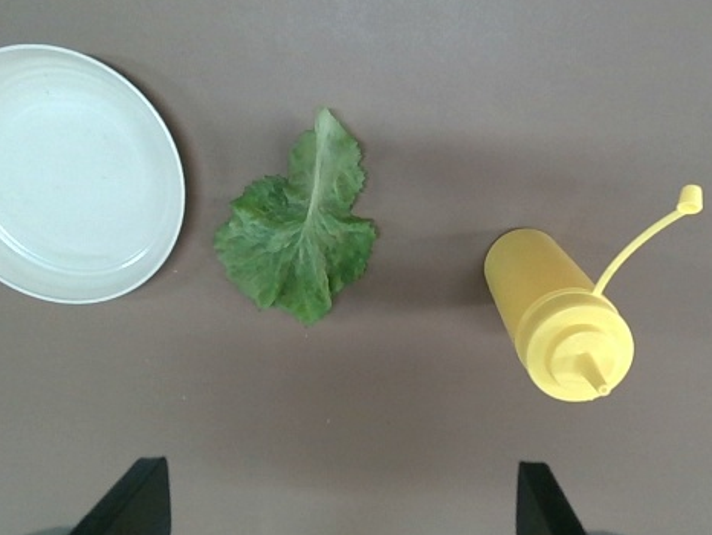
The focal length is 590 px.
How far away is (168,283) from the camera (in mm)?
508

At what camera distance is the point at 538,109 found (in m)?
0.44

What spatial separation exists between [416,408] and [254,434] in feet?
0.50

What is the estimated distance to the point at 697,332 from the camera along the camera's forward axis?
491mm

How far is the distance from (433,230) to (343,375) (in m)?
0.15

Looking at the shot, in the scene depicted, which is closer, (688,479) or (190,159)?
(190,159)

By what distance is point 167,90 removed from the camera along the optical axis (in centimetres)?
45.6

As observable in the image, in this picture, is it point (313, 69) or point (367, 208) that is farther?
point (367, 208)

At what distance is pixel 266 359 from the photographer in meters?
0.53

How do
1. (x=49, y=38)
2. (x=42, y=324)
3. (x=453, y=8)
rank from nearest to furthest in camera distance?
(x=453, y=8) < (x=49, y=38) < (x=42, y=324)

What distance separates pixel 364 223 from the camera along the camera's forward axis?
18.41 inches

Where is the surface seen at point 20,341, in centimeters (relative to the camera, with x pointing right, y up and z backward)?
(-29.4, -6.5, -53.4)

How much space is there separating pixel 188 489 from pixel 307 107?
377 millimetres

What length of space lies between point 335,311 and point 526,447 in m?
0.22

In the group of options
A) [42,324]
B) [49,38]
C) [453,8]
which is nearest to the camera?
[453,8]

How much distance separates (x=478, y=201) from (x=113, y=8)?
31.0 cm

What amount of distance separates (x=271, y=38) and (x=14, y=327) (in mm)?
336

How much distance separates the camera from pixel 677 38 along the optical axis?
1.372 ft

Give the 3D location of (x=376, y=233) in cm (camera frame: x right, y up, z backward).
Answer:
(1.7, 2.8, -48.2)

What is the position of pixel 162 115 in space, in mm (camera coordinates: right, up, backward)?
(-149, 118, -463)

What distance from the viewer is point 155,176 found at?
46.8 cm

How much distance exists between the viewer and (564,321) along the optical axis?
325 millimetres

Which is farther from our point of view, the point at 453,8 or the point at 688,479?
the point at 688,479
